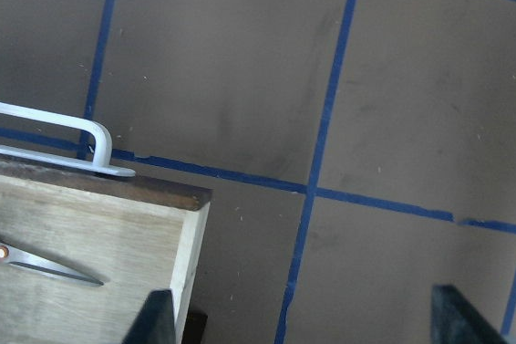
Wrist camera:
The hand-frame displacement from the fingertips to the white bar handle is 12.7 cm left, 3.8 cm up and 13.7 cm forward.
